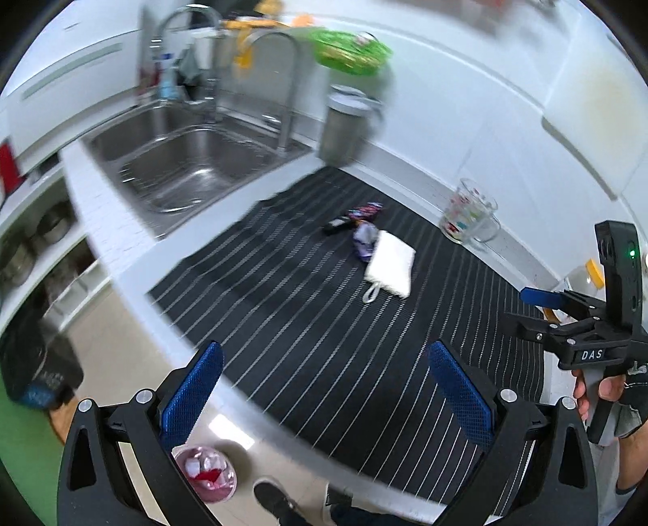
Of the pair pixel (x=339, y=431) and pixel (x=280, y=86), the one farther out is pixel (x=280, y=86).
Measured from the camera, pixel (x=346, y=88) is 0.377 metres away.
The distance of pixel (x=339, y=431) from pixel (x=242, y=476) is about 0.808 metres.
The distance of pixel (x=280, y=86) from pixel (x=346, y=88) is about 0.254 metres.
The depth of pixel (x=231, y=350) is 0.247 metres.
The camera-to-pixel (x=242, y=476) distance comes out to 0.660 metres.
